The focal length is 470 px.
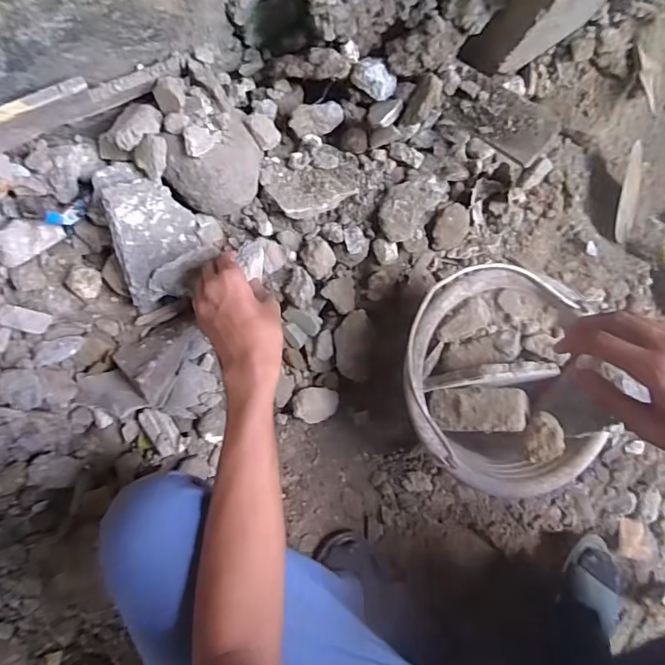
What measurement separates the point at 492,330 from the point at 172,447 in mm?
429

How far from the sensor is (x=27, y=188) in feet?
1.650

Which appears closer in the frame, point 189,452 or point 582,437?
point 582,437

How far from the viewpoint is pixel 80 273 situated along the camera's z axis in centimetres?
52.2

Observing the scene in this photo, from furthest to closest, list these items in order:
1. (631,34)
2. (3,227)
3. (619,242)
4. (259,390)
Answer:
(619,242) → (631,34) → (3,227) → (259,390)

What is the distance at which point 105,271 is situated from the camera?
0.552 metres

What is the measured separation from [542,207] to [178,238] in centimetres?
47.3

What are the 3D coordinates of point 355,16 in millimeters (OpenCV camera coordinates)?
(23, -324, 482)

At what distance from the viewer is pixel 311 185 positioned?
22.46 inches

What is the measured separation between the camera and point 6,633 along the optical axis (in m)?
0.540

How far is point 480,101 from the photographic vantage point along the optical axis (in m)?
0.522

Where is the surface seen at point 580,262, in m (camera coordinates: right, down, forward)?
(0.342, -0.097, 0.652)

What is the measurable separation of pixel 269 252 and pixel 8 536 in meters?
0.433

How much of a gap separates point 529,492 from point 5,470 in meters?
0.581

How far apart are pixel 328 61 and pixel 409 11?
0.327 ft

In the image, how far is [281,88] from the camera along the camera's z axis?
55.8 cm

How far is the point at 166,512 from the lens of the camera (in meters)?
0.403

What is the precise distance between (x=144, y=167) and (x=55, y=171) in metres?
0.101

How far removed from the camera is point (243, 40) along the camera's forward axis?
1.757ft

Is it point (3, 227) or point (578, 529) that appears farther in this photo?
point (578, 529)

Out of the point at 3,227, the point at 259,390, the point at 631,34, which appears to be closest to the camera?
the point at 259,390

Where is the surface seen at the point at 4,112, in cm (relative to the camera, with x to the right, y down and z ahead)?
(-28.9, -19.3, 41.5)

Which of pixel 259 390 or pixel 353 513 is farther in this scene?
pixel 353 513
